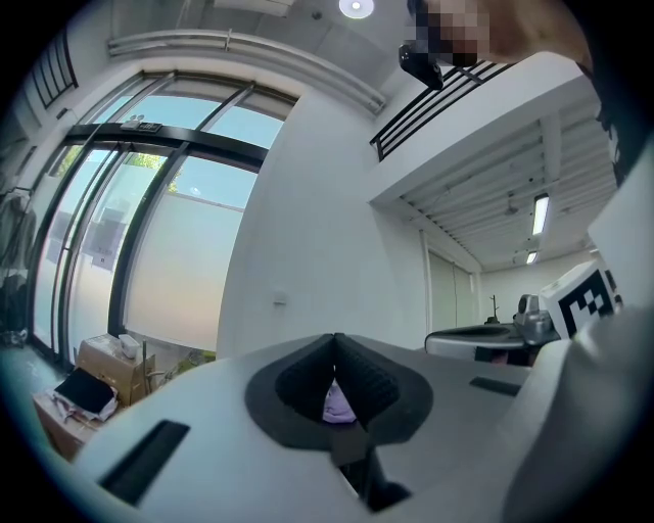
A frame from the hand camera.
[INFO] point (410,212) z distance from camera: 200.2 cm
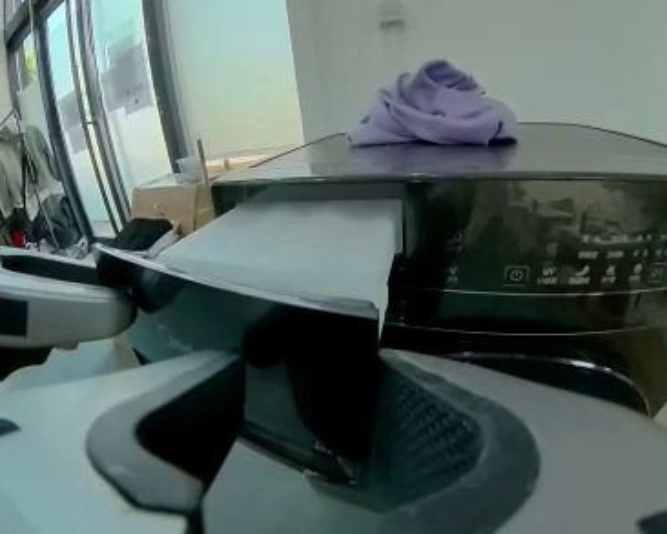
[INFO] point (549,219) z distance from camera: 16.7 cm
